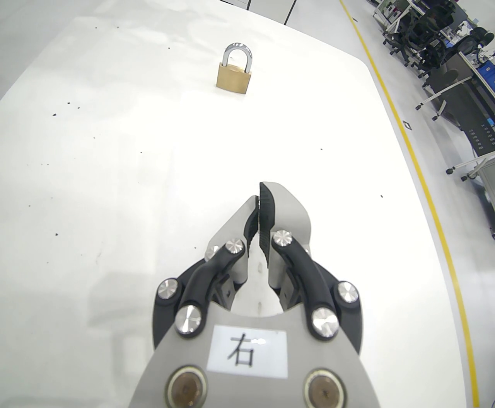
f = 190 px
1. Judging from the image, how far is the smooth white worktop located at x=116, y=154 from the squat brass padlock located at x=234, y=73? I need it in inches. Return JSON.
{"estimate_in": 7.3}
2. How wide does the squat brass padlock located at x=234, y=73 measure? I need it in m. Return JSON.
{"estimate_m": 0.044}
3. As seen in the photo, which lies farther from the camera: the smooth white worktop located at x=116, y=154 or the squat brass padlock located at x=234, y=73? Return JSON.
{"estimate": "squat brass padlock"}
